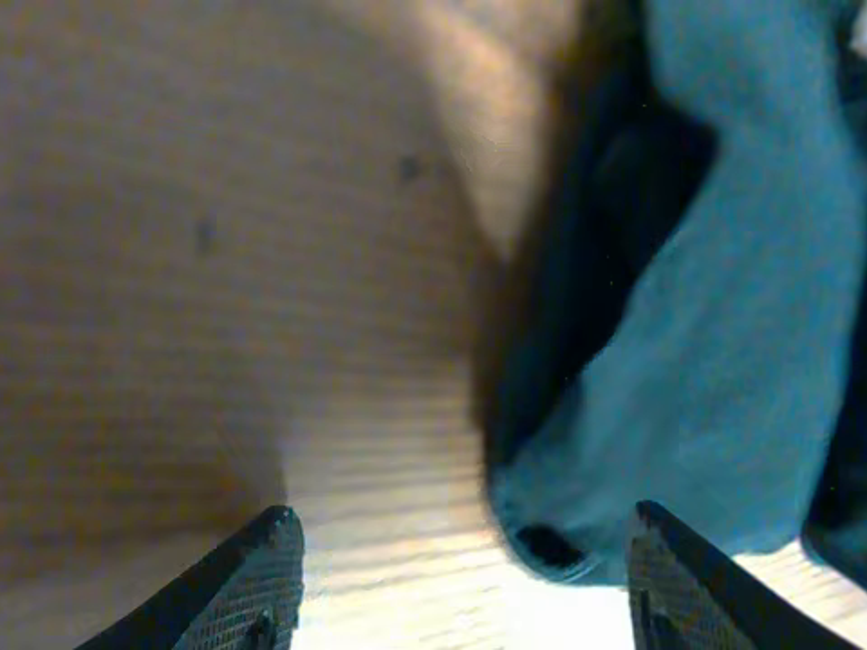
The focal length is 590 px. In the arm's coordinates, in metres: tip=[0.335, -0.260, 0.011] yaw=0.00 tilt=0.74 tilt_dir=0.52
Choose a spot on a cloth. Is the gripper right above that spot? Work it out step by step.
Cloth: pixel (678, 369)
Going straight down, the gripper lands at: (374, 489)
Offset right in the picture ≈ 0.063 m
Offset up in the picture ≈ 0.021 m
Picture right, in the arm's axes = (cos(yaw), sin(yaw)) = (cos(0.00), sin(0.00)) = (1.000, 0.000)
Picture up, in the arm's axes = (-sin(yaw), cos(yaw)) = (0.000, 1.000)
Move = offset right * picture right + offset up * picture up = 0.063 * (1.000, 0.000) + 0.021 * (0.000, 1.000) = (0.063, 0.021) m
Target = tip + move = (0.335, -0.260) + (0.063, 0.021) = (0.398, -0.239) m
Distance to move = sqrt(0.063^2 + 0.021^2) = 0.066 m
Lined up (within 0.02 m)? 0.066 >= 0.02, so no
